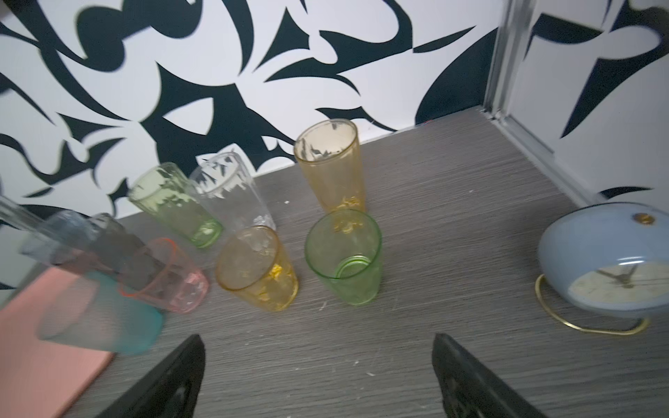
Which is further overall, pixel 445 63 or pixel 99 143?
pixel 99 143

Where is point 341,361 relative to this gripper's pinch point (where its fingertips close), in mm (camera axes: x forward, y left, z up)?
(166, -25, -107)

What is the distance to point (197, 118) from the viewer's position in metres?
0.497

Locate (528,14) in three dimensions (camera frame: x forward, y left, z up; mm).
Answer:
(369, -329, 290)

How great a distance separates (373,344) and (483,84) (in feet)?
1.657

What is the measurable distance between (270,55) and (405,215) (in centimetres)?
35.6

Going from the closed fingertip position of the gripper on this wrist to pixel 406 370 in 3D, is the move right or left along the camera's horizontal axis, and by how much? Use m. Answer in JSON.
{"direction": "right", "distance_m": 0.089}

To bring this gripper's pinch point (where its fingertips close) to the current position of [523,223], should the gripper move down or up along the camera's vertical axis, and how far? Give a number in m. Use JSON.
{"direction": "up", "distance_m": 0.035}

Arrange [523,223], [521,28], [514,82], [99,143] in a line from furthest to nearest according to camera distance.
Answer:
[99,143]
[514,82]
[521,28]
[523,223]

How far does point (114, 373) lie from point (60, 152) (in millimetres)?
498

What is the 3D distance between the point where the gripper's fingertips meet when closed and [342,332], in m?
0.205

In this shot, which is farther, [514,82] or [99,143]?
[99,143]

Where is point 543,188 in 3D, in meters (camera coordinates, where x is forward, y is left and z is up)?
(0.313, -0.300, 0.027)

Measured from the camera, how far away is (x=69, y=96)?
45.9 cm

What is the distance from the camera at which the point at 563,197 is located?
299mm

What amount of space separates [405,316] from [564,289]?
14.1 centimetres

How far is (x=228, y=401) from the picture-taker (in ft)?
0.883

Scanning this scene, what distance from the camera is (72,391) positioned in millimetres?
336

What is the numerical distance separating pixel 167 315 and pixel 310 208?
286 mm

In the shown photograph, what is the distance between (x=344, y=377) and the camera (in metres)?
0.250

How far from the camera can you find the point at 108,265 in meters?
0.332

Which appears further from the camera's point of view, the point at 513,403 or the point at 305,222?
the point at 305,222

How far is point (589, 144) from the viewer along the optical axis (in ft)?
1.079

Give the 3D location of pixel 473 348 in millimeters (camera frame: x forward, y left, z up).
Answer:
(232, -153, -129)

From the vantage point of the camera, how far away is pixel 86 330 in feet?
0.870

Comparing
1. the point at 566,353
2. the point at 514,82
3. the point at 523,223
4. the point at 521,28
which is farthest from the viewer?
the point at 514,82

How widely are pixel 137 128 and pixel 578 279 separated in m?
0.715
